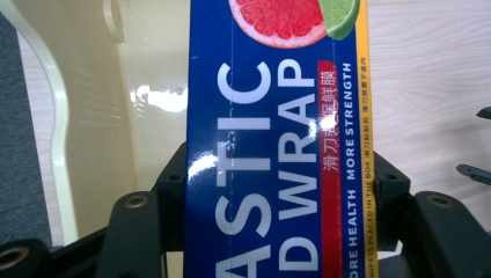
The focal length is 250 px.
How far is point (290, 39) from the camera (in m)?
0.074
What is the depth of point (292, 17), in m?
0.075
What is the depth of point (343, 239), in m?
0.071
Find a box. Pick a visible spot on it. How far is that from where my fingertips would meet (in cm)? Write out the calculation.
Where the fingertips would meet: pixel (268, 153), depth ~ 11.2 cm
Box: pixel (280, 200), depth ~ 7.1 cm
Forward = object depth - fingertip depth = 7.1 - 11.2 = -4.1 cm
Right of the fingertips ~ 0.0 cm
Down from the fingertips ~ 1.1 cm
Straight-line distance = sqrt(forward**2 + right**2 + down**2) = sqrt((-4.1)**2 + 0.0**2 + 1.1**2) = 4.2 cm
